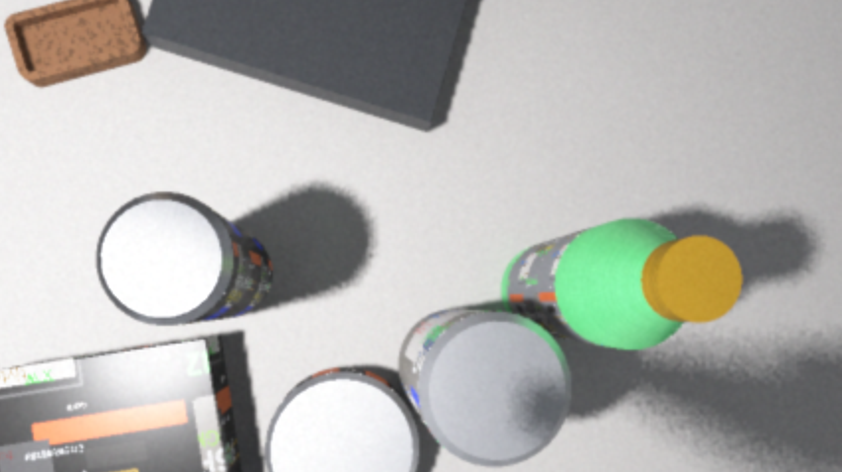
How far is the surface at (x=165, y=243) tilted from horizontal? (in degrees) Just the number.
0
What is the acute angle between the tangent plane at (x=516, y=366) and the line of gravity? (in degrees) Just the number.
90
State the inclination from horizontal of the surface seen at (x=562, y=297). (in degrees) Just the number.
89
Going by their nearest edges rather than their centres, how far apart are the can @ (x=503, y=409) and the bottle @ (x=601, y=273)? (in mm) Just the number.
12
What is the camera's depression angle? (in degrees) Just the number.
81
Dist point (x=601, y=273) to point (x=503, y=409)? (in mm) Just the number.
69
